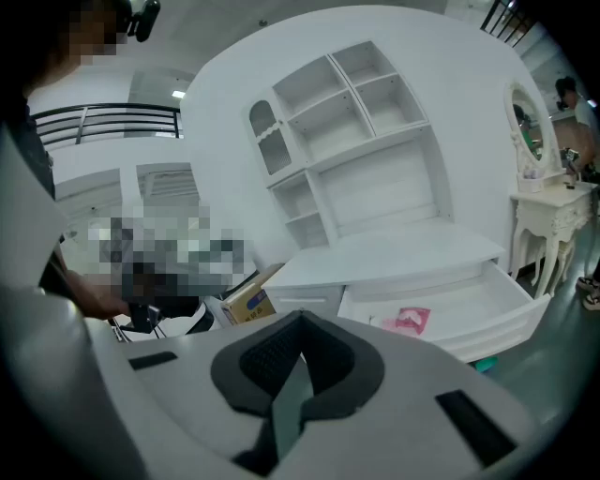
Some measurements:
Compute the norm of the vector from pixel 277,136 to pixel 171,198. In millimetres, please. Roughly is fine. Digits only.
2941
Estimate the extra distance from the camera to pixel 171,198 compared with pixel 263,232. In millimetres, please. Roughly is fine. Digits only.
870
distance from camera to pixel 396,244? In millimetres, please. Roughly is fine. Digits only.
593
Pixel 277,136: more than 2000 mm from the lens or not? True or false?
false
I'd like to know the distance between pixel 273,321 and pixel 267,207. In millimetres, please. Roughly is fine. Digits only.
1256
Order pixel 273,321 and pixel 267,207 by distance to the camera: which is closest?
pixel 273,321
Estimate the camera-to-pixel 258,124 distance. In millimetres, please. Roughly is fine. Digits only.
776
